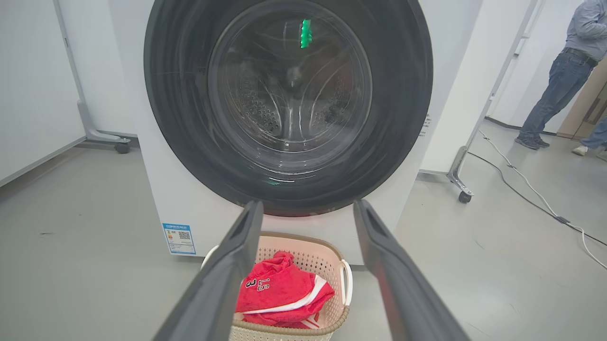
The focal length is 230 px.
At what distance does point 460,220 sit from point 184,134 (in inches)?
47.86

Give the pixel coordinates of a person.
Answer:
(564, 81)

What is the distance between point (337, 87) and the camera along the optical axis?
1.442ft

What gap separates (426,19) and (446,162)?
3.232 ft

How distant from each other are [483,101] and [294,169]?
1.039 metres

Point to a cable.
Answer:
[526, 180]

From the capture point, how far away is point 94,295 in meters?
0.491

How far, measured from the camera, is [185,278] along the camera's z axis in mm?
565

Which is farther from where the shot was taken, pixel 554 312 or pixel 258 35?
pixel 554 312

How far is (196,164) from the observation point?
18.22 inches

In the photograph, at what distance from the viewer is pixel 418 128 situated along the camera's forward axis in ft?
1.342

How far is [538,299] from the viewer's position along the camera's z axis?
77.4cm

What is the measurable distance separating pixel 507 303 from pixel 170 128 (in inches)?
42.46

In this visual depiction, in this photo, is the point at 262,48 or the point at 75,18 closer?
the point at 262,48

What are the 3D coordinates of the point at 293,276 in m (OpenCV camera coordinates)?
(-0.024, 0.199, 0.477)

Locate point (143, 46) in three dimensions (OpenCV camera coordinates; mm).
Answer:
(-274, -228, 374)

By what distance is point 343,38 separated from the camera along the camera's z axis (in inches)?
15.19

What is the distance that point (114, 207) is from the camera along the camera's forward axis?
74.2cm
